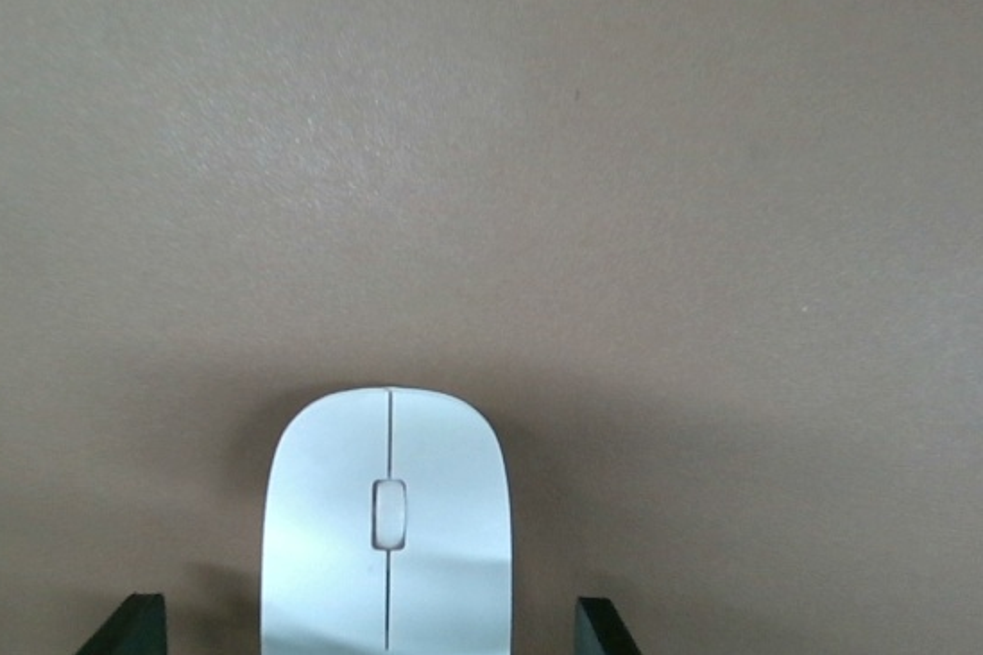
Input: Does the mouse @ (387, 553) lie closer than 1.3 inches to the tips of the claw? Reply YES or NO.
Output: YES.
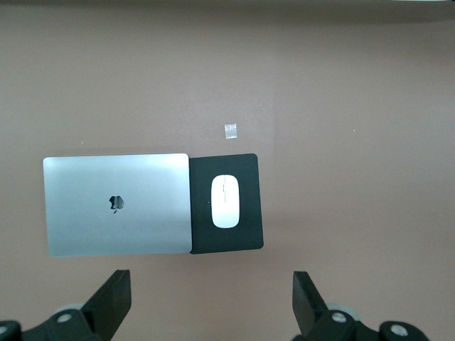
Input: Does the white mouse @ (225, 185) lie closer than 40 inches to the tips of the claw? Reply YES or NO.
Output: YES.
